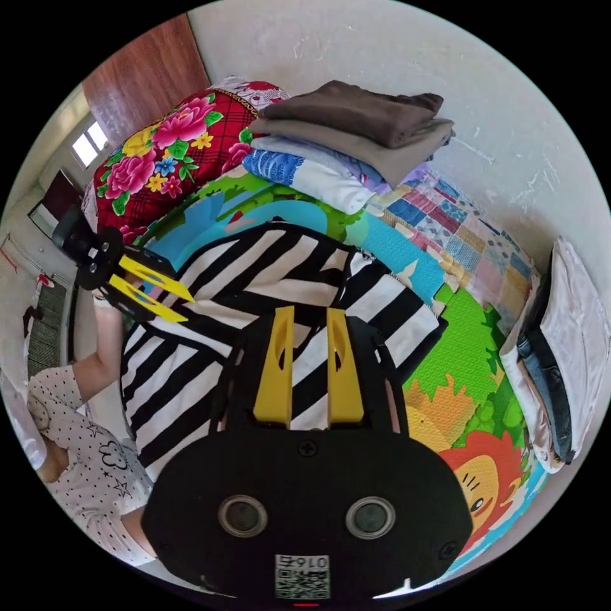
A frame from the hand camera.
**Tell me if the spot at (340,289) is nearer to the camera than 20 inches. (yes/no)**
Yes

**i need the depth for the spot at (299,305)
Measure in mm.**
268 millimeters

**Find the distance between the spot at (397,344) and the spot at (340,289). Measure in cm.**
11.3 centimeters

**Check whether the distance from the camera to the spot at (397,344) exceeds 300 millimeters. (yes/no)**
No

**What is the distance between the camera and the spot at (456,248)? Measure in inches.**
11.9 inches

